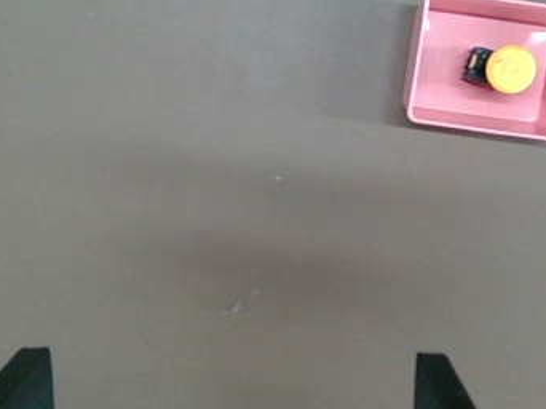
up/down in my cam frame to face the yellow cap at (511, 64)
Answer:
up
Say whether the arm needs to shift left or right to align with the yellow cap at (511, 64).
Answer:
right
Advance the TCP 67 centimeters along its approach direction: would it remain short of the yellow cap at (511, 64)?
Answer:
No
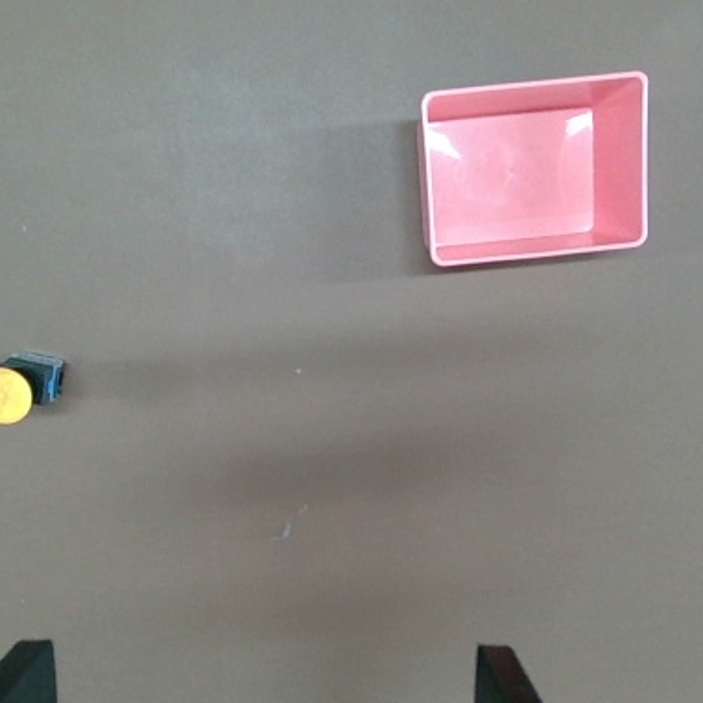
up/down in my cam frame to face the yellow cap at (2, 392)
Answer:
up
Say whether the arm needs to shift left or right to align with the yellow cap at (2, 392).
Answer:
left
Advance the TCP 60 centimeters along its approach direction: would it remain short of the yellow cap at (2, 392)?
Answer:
No
